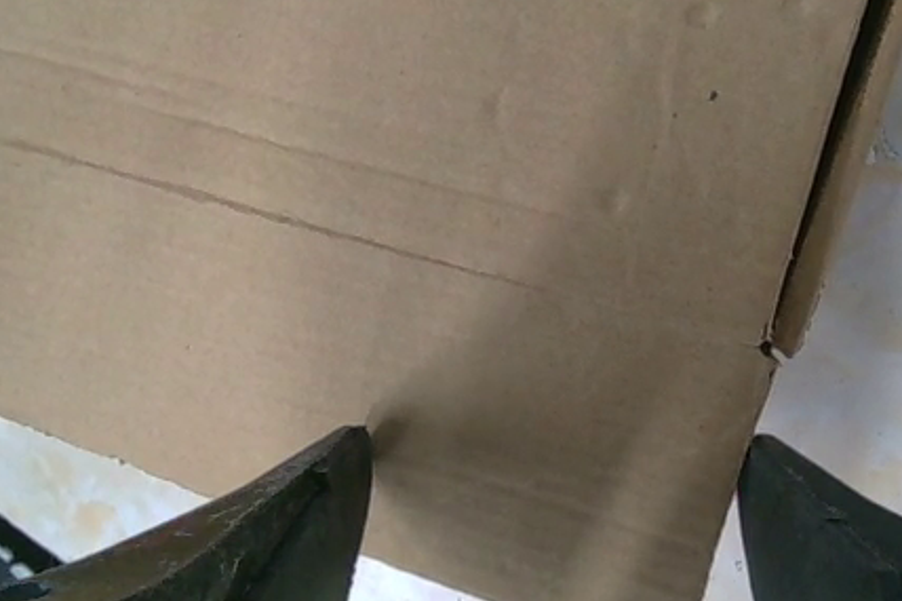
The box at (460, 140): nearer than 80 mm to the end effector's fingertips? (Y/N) Y
